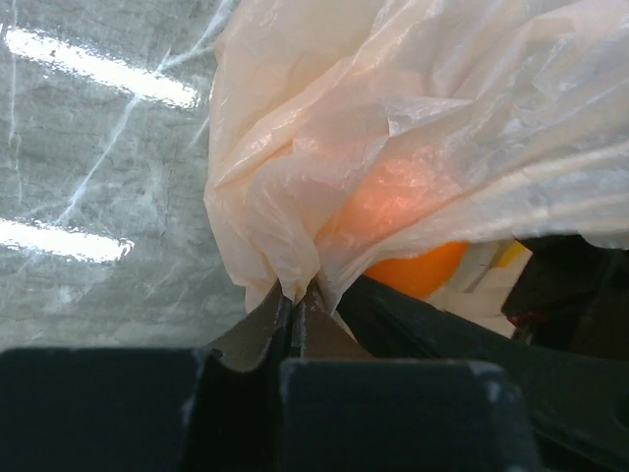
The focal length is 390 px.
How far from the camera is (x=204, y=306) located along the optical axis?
200 millimetres

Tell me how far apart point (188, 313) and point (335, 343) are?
0.135 meters

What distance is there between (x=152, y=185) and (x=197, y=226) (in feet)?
0.093

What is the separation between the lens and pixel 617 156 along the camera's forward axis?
0.123m

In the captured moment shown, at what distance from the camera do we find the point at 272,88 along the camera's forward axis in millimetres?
172

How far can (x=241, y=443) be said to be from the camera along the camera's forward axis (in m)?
0.056

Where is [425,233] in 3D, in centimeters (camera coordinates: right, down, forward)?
(4.1, -0.2, 14.1)

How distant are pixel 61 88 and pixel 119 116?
0.96 inches

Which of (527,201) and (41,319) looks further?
(41,319)

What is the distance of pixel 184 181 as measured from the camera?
0.185 m

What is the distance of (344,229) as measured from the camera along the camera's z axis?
5.60 inches

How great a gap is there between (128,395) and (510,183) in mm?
149

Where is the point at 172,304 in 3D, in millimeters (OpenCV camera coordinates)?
(-71, 33, 195)

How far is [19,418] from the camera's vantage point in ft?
0.100

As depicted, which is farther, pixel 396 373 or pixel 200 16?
pixel 200 16

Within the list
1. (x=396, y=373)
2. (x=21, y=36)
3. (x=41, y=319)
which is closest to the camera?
(x=396, y=373)

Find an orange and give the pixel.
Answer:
(418, 267)

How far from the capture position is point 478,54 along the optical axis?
0.167m
